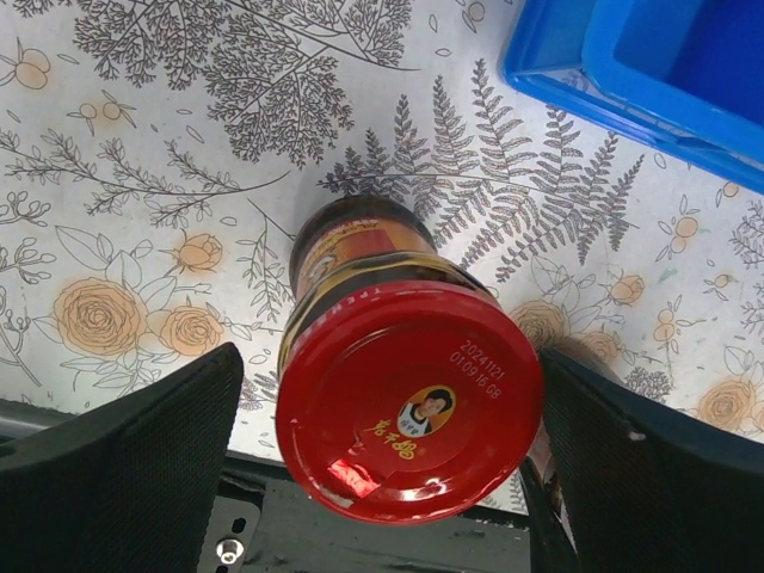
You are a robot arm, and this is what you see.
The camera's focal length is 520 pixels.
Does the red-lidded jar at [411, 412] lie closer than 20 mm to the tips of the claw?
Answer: No
